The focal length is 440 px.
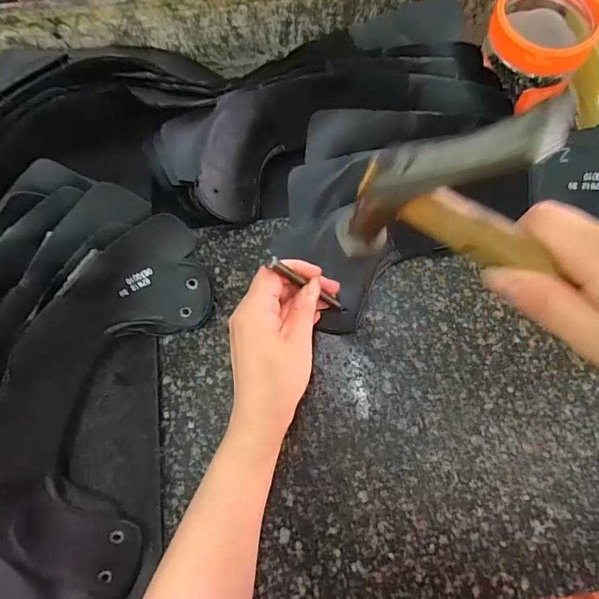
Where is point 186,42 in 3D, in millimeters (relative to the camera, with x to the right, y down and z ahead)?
(-107, -250, 460)

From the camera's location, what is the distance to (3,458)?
305mm

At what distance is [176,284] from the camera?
379mm

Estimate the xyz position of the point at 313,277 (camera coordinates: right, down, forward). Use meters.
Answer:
(0.014, -0.015, 0.339)

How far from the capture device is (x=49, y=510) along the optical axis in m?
0.33

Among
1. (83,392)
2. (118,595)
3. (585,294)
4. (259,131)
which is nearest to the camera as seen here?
(585,294)

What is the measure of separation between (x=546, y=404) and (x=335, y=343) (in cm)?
18.4

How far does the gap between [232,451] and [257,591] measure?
125mm

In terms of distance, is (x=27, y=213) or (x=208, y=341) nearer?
(x=27, y=213)

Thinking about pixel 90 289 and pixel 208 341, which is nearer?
pixel 90 289

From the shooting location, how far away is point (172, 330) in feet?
1.30

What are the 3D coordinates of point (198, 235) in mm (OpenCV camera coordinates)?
(-91, -57, 425)

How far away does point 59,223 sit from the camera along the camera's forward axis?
13.47 inches

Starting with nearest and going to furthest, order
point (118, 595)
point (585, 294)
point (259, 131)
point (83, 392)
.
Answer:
point (585, 294) < point (118, 595) < point (83, 392) < point (259, 131)

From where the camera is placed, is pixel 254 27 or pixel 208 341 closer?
pixel 208 341

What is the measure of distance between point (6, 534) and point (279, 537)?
0.594 ft

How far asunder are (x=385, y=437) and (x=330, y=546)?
0.309ft

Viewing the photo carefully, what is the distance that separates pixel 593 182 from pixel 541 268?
0.19 m

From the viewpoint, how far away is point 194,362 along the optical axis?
38.6cm

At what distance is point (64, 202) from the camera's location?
0.34 m

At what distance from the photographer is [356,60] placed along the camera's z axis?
1.342 feet

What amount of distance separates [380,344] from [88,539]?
0.27 meters

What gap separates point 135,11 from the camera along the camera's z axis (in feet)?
1.40
